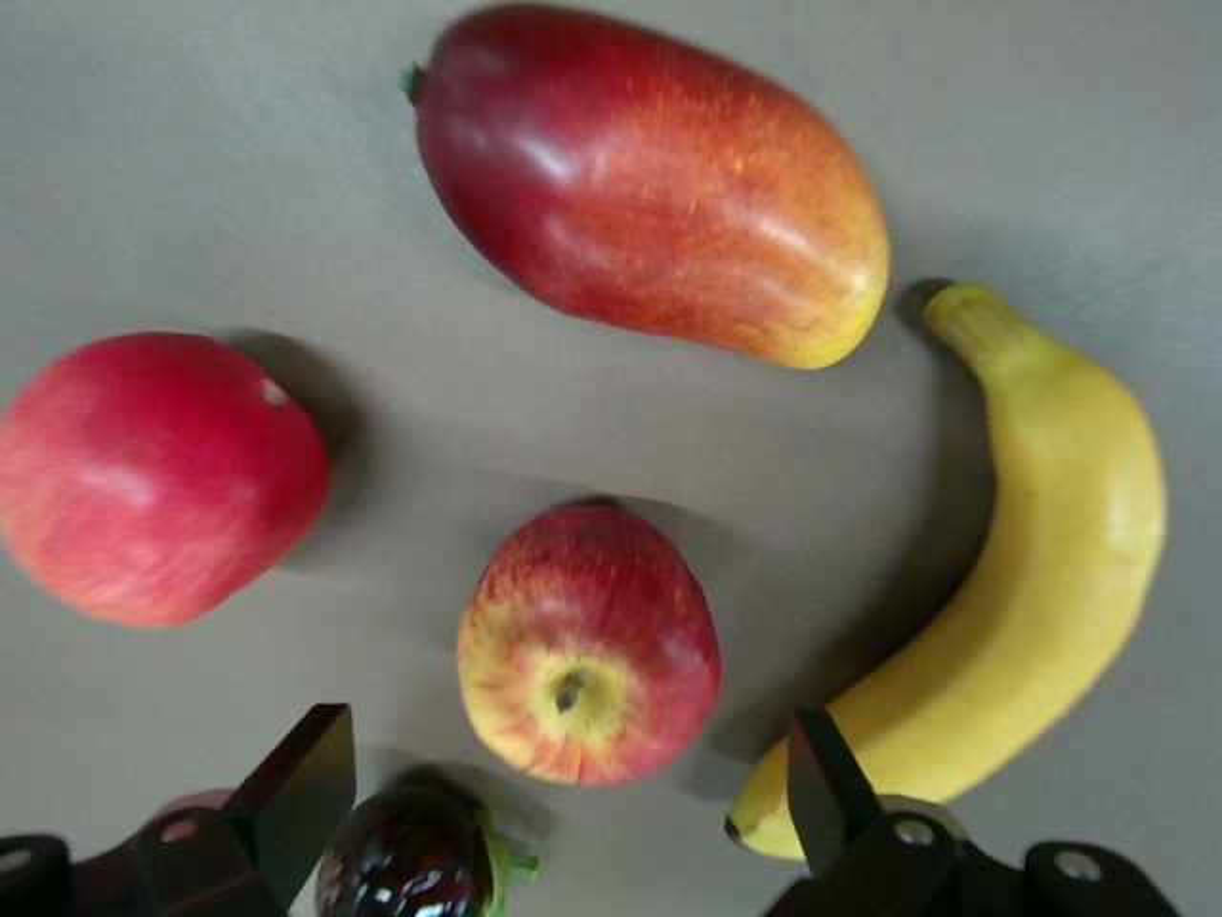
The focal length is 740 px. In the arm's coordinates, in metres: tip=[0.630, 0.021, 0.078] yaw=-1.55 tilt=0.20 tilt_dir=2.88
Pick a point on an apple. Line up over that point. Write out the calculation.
Apple: at (587, 639)
Going straight down, the gripper lands at: (582, 683)
Error right in the picture ≈ 0.001 m
Error up in the picture ≈ 0.014 m
Picture right, in the arm's axes = (cos(yaw), sin(yaw)) = (cos(-1.55), sin(-1.55)) = (0.021, -1.000)
Picture up, in the arm's axes = (-sin(yaw), cos(yaw)) = (1.000, 0.021)
Move = error right × picture right + error up × picture up = 0.001 × (0.021, -1.000) + 0.014 × (1.000, 0.021) = (0.014, -0.001) m
Goal = tip + move = (0.630, 0.021) + (0.014, -0.001) = (0.644, 0.020) m
Distance to move = √(0.014² + (-0.001)²) = 0.014 m
Already lined up (within 0.02 m)? 0.014 < 0.02, so yes
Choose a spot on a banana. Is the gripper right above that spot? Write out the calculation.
Banana: at (1045, 610)
Going straight down, the gripper lands at: (582, 683)
Error right in the picture ≈ 0.125 m
Error up in the picture ≈ 0.009 m
Picture right, in the arm's axes = (cos(yaw), sin(yaw)) = (cos(-1.55), sin(-1.55)) = (0.021, -1.000)
Picture up, in the arm's axes = (-sin(yaw), cos(yaw)) = (1.000, 0.021)
Move = error right × picture right + error up × picture up = 0.125 × (0.021, -1.000) + 0.009 × (1.000, 0.021) = (0.012, -0.125) m
Goal = tip + move = (0.630, 0.021) + (0.012, -0.125) = (0.642, -0.104) m
Distance to move = √(0.012² + (-0.125)²) = 0.126 m
Lined up (within 0.02 m)? 0.126 ≥ 0.02, so no
